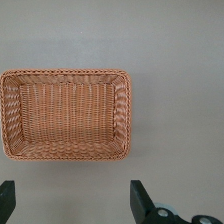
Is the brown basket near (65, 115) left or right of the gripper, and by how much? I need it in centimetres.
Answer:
It comes to 4.9 cm left.
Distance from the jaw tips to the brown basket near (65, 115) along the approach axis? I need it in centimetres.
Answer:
41.3 cm ahead.
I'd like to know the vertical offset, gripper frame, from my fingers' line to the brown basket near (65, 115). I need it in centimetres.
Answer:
Nudge it 1.4 cm up.
